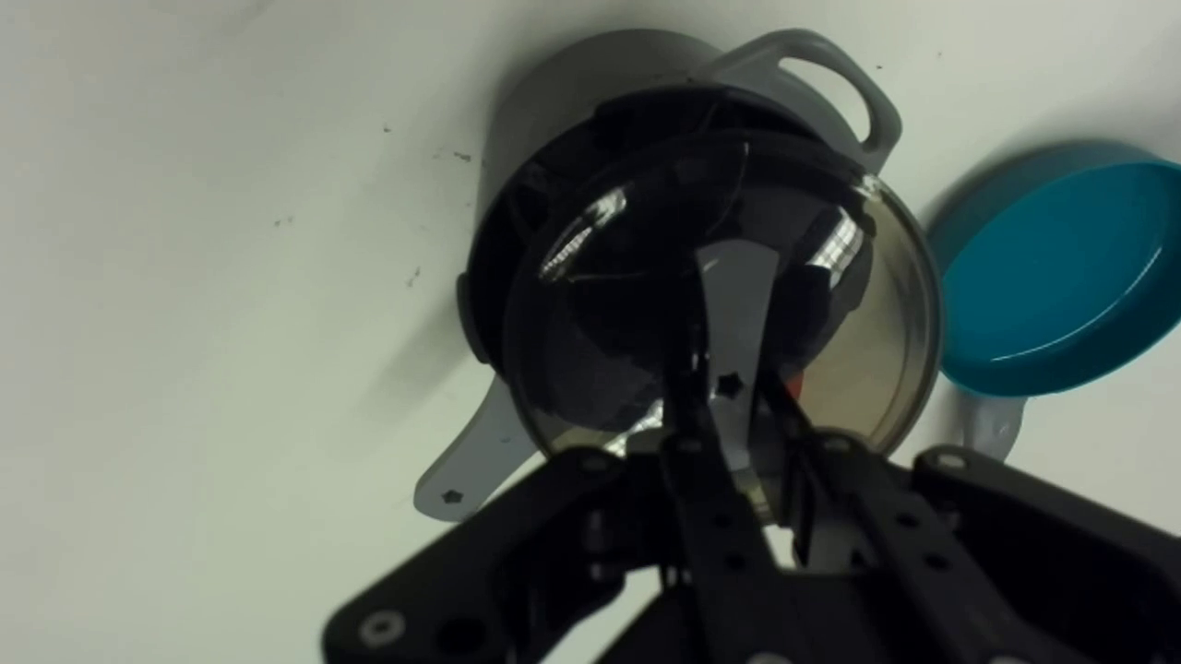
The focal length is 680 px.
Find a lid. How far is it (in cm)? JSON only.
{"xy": [613, 284], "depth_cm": 16.1}
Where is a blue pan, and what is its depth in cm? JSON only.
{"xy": [1055, 241], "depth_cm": 29.1}
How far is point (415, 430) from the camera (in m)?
0.33
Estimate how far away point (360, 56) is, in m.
0.23
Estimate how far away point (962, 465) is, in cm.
11.8
